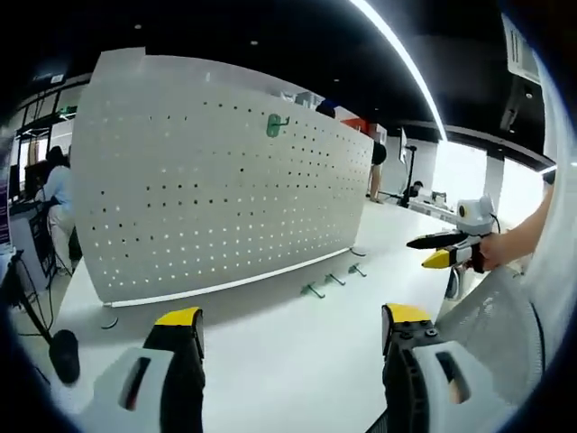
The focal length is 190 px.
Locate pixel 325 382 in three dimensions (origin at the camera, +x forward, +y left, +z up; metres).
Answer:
(0.183, -0.046, -0.215)

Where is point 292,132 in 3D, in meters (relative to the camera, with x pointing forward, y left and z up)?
(0.341, -0.003, 0.170)

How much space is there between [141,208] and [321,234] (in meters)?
0.413

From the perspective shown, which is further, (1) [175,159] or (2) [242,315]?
(2) [242,315]

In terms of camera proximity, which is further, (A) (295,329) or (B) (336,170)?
(B) (336,170)

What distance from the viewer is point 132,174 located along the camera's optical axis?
0.636 feet

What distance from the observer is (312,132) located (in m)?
0.371

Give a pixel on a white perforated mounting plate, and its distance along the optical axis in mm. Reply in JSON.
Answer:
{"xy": [216, 171], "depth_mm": 280}

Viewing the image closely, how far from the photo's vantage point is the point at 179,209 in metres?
0.259

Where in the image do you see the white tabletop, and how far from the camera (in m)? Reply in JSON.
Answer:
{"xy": [288, 361], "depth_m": 0.217}

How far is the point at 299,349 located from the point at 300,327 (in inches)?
1.88

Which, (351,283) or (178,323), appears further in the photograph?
(351,283)

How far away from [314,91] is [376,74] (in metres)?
1.296

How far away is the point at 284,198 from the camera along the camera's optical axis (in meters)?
0.381

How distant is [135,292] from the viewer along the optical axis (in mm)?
235

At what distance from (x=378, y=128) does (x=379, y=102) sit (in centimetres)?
109.5

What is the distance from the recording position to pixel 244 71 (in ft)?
7.338

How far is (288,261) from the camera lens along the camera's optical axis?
449mm

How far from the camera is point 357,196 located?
55.4 cm
